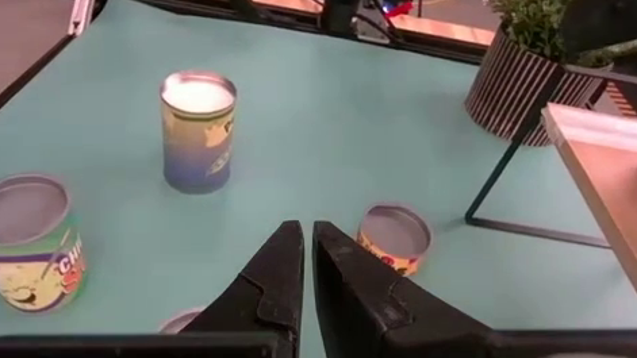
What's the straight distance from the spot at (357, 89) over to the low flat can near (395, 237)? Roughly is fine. 278 mm.
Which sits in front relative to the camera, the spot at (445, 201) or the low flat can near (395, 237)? The low flat can near (395, 237).
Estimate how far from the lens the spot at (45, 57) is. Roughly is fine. 531 mm.
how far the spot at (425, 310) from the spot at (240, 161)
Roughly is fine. 410 mm.
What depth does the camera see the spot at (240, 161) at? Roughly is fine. 462 mm.
